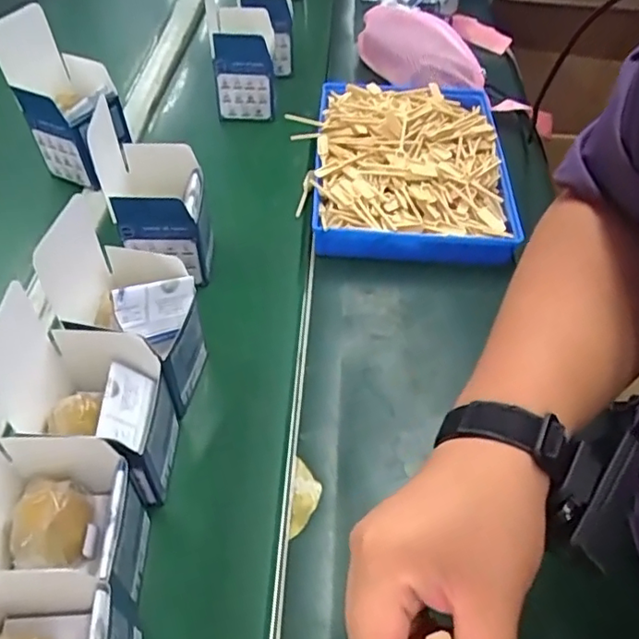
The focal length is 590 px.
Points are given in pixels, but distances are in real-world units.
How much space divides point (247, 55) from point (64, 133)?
0.871ft

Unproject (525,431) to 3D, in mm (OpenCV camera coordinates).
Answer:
(101, 55, 290)

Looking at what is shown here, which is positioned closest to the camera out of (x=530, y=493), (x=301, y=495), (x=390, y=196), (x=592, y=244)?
(x=530, y=493)

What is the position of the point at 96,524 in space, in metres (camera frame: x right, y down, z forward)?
(-0.159, 0.146, 0.422)

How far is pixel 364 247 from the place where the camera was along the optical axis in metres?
0.658

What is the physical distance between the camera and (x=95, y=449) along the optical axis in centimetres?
39.9

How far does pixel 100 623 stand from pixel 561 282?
0.333 m

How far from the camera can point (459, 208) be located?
67.5cm

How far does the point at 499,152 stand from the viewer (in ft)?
2.438

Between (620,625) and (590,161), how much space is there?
1.096 ft

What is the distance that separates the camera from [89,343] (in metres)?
0.452

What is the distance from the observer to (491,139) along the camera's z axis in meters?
0.754

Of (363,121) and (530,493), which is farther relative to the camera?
(363,121)

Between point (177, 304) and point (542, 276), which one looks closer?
point (542, 276)

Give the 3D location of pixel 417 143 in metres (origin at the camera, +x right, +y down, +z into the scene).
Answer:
(0.121, -0.216, 0.725)

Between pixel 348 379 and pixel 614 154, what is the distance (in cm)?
31.2

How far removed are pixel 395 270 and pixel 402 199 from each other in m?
0.085

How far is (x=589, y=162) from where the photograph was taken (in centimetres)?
37.4

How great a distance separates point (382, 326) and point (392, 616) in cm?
38.2

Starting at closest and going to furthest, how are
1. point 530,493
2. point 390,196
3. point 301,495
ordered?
point 530,493
point 301,495
point 390,196

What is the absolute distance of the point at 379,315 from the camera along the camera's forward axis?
62.0cm

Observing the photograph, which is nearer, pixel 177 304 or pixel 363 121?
pixel 177 304

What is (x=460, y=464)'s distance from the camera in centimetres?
29.1
